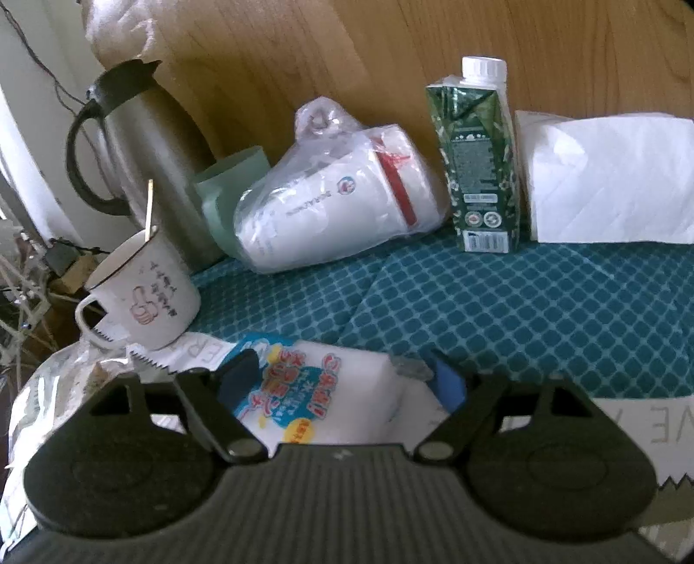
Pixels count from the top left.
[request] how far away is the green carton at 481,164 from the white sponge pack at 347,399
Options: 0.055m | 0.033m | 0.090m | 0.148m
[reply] 0.148m
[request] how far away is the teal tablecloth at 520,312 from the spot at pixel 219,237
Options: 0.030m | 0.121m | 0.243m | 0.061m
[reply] 0.243m
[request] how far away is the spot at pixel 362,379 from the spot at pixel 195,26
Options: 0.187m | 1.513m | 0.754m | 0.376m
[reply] 0.376m
